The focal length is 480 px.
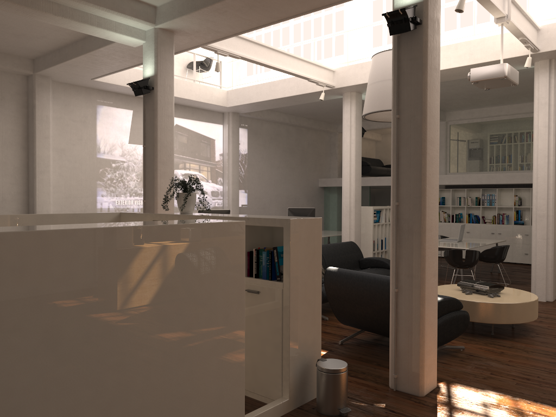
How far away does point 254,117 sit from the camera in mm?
17099

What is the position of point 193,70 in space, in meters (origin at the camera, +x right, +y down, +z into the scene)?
(-2.50, -4.09, 14.25)

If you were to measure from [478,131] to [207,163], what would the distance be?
9657mm

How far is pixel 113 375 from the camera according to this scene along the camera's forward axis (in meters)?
3.30

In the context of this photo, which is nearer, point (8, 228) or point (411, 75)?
point (8, 228)

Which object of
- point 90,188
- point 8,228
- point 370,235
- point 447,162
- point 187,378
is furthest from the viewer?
point 447,162

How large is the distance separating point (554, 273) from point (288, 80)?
8.14 metres

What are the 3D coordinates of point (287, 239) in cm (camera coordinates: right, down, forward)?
(9, 30, 476)

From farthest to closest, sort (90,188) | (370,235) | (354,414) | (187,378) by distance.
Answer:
(370,235), (90,188), (354,414), (187,378)

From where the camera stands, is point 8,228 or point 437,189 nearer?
point 8,228

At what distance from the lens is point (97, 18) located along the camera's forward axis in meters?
7.62

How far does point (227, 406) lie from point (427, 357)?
2.31 metres

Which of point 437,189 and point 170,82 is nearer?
point 437,189

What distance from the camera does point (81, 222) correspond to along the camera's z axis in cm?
628

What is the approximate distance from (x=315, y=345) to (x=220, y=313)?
149 cm

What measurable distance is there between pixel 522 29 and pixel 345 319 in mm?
6100

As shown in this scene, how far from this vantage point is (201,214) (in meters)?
5.82

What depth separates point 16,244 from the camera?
281cm

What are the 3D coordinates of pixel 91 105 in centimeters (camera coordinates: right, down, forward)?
(-491, -272, 1267)

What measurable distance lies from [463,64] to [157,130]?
6638 mm

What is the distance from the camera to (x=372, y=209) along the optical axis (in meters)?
13.6

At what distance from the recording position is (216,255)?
400 cm

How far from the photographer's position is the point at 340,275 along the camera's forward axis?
6.67 metres
